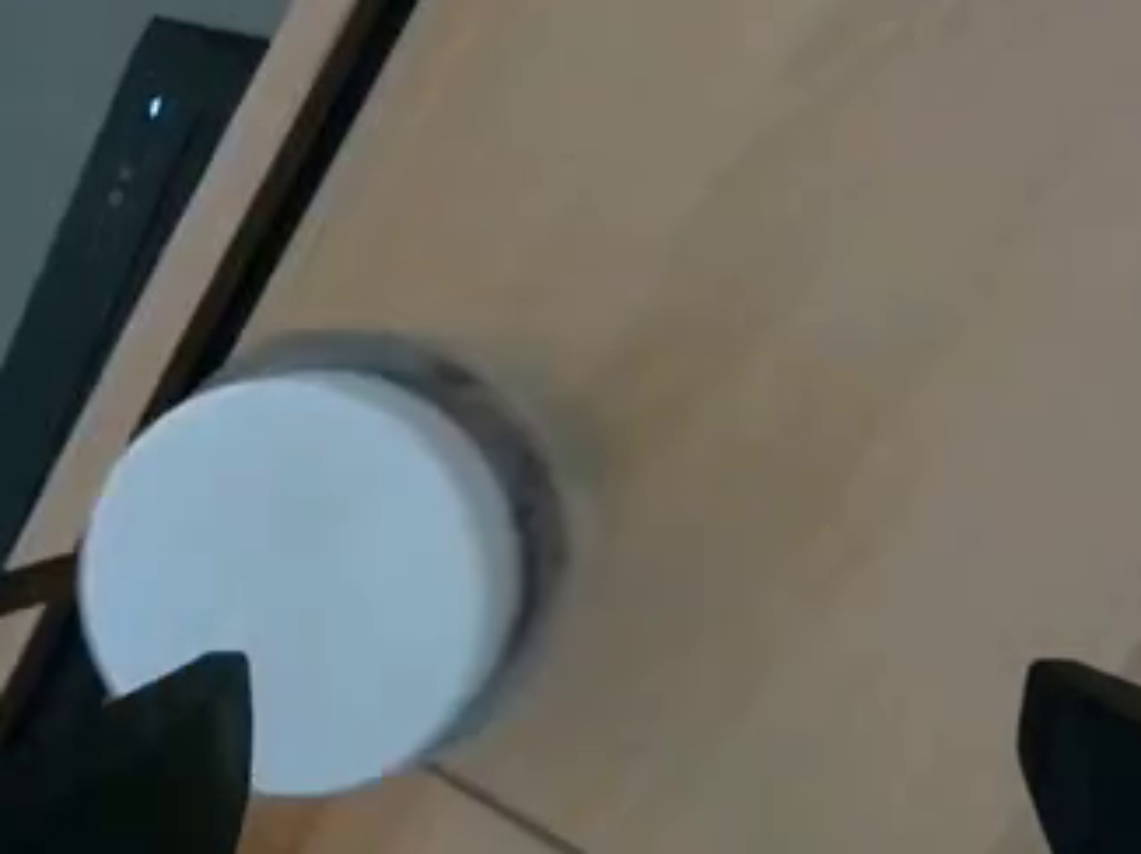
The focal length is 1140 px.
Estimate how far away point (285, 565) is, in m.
0.13
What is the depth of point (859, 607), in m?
0.23
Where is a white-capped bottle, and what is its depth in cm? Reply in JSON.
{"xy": [306, 575], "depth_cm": 12.7}
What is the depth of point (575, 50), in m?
0.23
